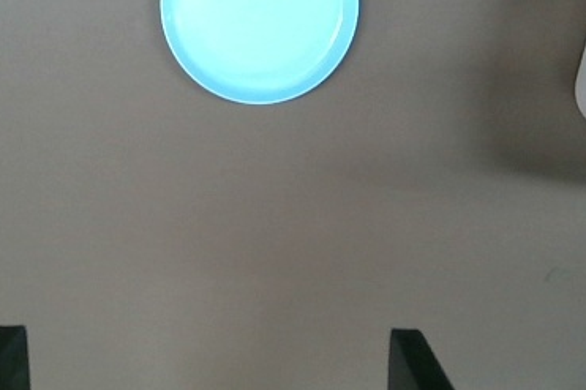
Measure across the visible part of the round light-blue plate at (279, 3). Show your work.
Physical size ≈ 18.4 cm
Edge pixels: (161, 3), (357, 3)
Apparent size = 357 − 161 = 196 px
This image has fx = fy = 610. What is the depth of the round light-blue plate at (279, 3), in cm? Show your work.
Distance = focal length × physical size ÷ apparent size = 610 × 18.4 ÷ 196 = 57.3 cm
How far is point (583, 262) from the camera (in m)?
0.637
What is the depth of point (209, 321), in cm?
66.4
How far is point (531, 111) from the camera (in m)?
0.605
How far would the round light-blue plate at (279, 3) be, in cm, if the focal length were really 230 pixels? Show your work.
Distance = focal length × physical size ÷ apparent size = 230 × 18.4 ÷ 196 = 21.6 cm
